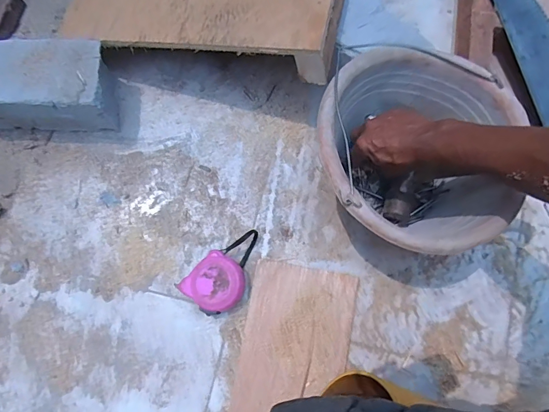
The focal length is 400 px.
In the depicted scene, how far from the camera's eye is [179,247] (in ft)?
2.00

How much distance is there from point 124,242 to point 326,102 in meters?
0.36

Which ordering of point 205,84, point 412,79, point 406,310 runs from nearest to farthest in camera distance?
1. point 412,79
2. point 406,310
3. point 205,84

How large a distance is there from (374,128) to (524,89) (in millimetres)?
307

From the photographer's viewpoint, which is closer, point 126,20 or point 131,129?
point 126,20

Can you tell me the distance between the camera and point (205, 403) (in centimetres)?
56.3

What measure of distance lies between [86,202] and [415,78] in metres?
0.51

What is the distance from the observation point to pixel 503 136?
0.39 metres

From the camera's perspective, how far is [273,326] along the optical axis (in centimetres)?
56.9

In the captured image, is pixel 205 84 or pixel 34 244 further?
pixel 205 84

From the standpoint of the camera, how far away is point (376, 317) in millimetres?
593

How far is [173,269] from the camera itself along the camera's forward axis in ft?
1.98

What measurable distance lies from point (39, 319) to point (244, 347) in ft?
0.98

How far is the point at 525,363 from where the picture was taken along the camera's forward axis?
1.882 feet

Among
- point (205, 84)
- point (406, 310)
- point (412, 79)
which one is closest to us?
point (412, 79)

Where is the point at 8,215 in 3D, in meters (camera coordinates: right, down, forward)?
(-0.404, 0.015, 0.614)

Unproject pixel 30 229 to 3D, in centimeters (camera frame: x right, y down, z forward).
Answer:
(-36.7, 3.5, 61.0)

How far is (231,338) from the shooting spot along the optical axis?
0.58 metres

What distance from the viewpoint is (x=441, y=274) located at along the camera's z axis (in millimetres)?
608

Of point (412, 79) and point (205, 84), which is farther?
point (205, 84)

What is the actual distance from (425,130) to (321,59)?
15.9 centimetres

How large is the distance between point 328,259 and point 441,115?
25.9 centimetres

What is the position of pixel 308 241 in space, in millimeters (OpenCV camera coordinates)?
(52, 55, 615)
